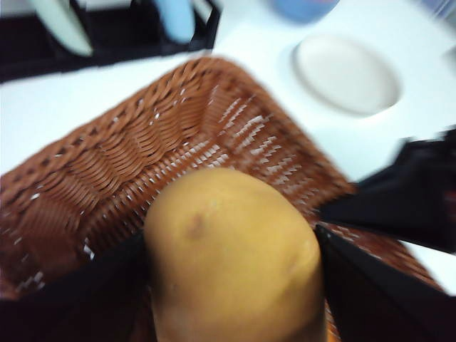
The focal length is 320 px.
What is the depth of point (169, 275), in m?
0.102
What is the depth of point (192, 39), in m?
0.503
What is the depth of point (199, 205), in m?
0.105
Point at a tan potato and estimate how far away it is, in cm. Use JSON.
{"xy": [235, 257], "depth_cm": 9.7}
